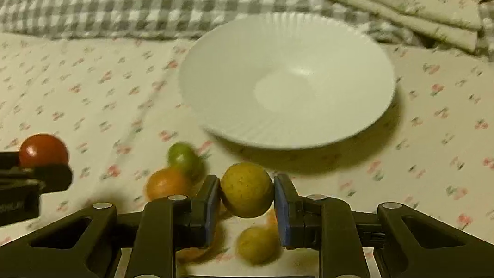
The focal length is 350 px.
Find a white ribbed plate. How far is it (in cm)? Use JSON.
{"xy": [274, 81], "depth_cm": 37.6}
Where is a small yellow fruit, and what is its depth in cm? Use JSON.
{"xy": [246, 188], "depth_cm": 12.9}
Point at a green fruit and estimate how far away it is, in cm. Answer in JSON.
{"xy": [182, 156], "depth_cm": 28.4}
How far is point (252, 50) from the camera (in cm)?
39.5
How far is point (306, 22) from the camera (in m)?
0.404
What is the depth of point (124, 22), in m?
0.461
